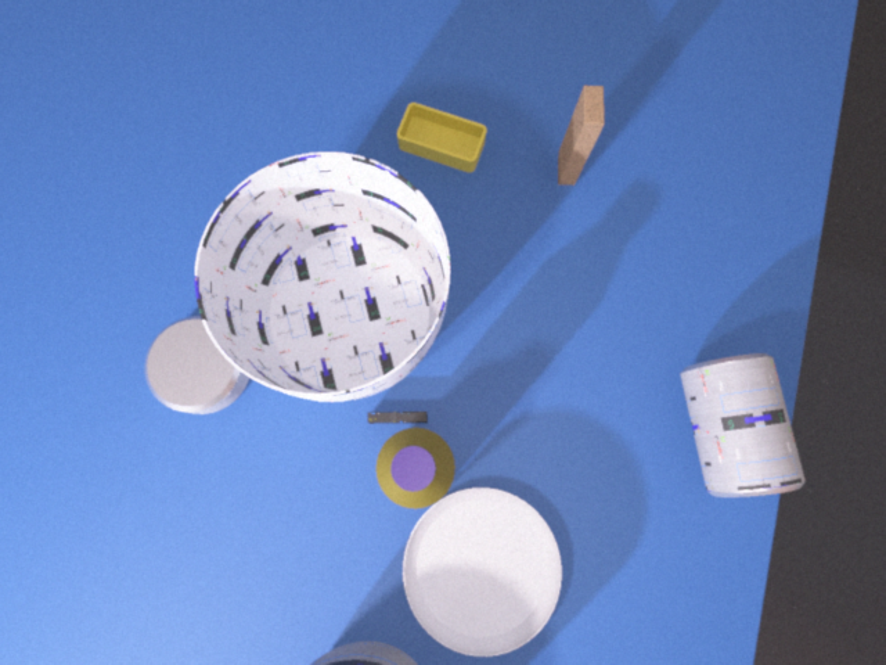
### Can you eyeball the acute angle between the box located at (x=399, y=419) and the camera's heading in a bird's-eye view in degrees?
89

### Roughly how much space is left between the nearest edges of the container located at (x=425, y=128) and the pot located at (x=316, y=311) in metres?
0.091

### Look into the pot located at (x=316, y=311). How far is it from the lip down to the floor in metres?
0.128

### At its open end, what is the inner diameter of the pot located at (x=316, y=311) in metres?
0.182

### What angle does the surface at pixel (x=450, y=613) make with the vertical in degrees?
90

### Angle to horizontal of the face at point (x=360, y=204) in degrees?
82

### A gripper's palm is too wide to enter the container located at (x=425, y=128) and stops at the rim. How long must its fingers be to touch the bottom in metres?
0.020

